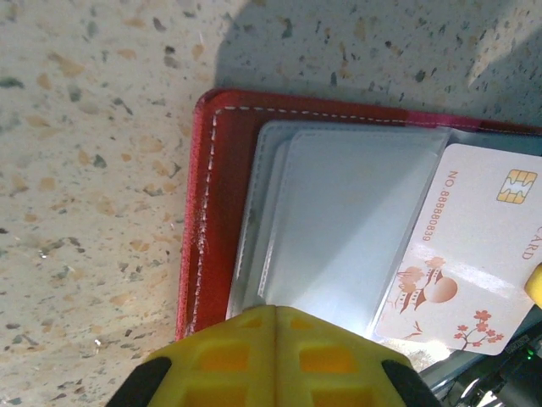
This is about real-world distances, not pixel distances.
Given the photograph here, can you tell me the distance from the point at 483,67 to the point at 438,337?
10.0 cm

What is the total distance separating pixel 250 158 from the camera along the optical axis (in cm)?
7.2

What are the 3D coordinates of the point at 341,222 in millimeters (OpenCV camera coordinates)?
(20, 6, 93)

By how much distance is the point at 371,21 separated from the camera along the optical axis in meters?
0.075

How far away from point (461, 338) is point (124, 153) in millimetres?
141

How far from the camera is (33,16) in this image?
0.153 ft

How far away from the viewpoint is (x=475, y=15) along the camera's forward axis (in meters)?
0.091

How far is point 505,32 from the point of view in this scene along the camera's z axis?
0.101m

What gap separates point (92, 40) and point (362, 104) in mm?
60

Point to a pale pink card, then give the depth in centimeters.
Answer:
(469, 254), 11.4 centimeters

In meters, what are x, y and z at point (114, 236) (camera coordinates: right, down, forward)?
(-0.033, 0.007, 0.069)

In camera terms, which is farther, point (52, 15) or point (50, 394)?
point (50, 394)

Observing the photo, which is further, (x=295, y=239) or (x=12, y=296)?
(x=295, y=239)

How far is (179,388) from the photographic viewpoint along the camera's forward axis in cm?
5.6

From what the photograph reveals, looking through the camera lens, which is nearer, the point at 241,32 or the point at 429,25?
the point at 241,32

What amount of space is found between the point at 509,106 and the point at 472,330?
0.287ft

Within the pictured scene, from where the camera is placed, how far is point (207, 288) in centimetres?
8.3

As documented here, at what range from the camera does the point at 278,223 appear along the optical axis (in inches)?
3.25
